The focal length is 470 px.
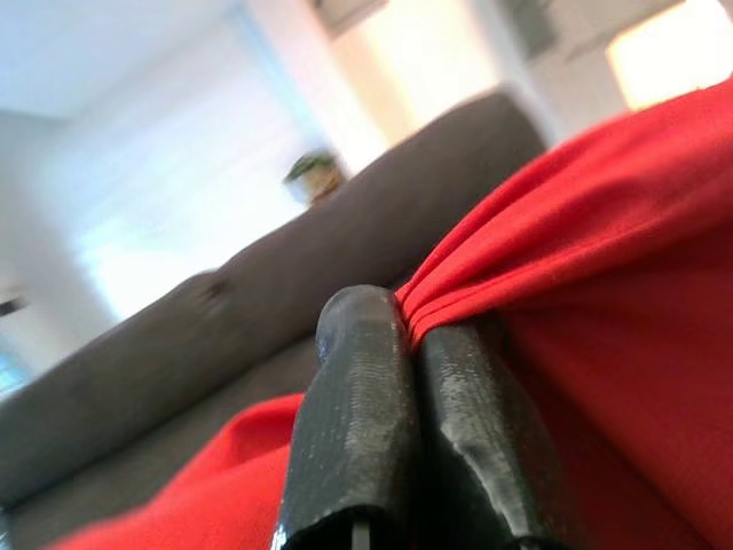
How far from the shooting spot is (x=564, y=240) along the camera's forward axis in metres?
0.07

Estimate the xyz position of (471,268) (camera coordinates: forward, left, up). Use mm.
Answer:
(78, -17, 1)

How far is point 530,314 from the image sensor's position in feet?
0.26

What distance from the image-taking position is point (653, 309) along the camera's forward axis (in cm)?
7.7

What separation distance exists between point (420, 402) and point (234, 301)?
888 mm

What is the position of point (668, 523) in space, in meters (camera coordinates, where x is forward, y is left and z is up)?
(0.080, -0.052, -0.043)

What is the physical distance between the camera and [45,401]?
913 mm

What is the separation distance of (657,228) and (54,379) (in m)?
1.10

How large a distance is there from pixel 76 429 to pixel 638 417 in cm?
109.7

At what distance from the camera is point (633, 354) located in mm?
79

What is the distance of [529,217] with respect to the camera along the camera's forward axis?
7.6 cm

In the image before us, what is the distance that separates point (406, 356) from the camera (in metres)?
0.07

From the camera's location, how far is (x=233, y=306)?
906mm

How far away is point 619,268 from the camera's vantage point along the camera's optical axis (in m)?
0.07

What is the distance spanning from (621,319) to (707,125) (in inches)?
1.25

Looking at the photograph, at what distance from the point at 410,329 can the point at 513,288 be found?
0.02m

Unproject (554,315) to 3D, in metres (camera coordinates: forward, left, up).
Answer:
(0.079, -0.032, -0.007)

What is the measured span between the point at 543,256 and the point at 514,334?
0.01 meters
